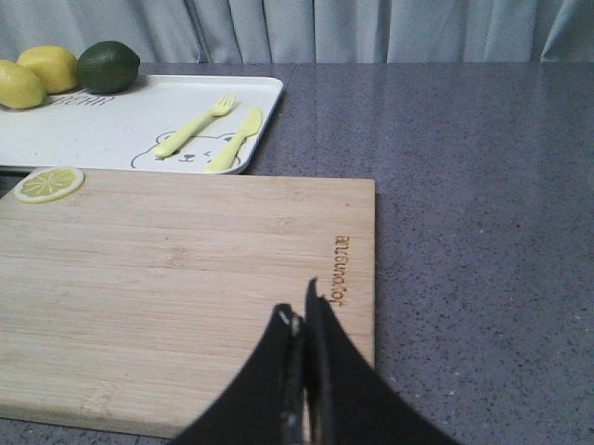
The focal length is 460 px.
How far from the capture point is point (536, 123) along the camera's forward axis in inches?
20.53

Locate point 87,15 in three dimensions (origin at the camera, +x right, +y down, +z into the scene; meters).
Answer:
(-0.333, -0.317, 0.744)

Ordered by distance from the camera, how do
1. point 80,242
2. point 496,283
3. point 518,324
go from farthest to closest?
point 80,242, point 496,283, point 518,324

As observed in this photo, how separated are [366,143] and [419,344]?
270mm

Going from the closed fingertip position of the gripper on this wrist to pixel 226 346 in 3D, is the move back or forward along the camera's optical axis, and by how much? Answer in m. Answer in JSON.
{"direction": "forward", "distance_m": 0.152}

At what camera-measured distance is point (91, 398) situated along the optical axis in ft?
0.808

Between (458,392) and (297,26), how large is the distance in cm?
59.2

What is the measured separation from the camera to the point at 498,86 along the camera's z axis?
61.7 cm

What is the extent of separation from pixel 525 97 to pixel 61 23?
0.716m

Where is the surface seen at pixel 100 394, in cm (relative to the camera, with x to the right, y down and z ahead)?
(-10.4, 9.8, 24.8)

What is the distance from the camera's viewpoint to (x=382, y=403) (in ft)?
0.231

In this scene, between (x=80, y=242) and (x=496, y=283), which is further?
(x=80, y=242)

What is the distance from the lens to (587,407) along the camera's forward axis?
246 millimetres

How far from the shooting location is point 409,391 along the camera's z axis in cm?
25.8

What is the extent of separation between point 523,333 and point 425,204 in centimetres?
14.4

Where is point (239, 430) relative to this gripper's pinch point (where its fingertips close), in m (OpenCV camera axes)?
(-0.011, -0.001, -0.052)

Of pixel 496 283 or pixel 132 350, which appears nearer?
pixel 132 350

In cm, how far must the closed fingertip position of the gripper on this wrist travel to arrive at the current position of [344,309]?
17.5

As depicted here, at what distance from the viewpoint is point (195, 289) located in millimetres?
307

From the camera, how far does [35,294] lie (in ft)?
1.020

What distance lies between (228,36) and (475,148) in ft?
1.415

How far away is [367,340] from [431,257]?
0.357 feet

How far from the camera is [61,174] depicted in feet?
1.416

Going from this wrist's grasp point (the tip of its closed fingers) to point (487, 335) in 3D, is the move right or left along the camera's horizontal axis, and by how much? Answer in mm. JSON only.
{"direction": "right", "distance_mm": 118}

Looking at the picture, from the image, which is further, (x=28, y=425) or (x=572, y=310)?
(x=572, y=310)

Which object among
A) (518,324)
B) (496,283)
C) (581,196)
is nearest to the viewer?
(518,324)

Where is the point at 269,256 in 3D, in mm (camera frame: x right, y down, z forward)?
(-18, 32, 330)
